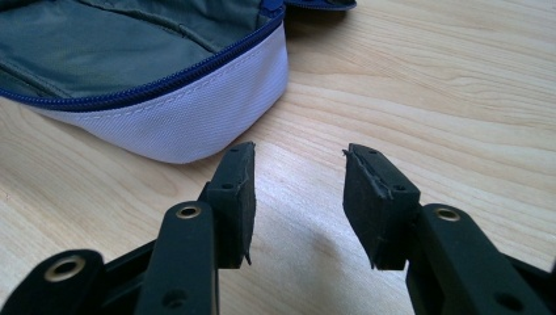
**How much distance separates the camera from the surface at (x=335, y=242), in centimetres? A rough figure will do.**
12 cm

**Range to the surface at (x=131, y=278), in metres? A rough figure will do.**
0.06 m

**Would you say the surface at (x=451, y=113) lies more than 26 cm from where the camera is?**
no

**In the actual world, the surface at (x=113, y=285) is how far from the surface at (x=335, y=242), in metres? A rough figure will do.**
0.09 m

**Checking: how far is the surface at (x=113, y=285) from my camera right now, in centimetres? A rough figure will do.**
6 cm

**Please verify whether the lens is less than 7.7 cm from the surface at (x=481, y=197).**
no

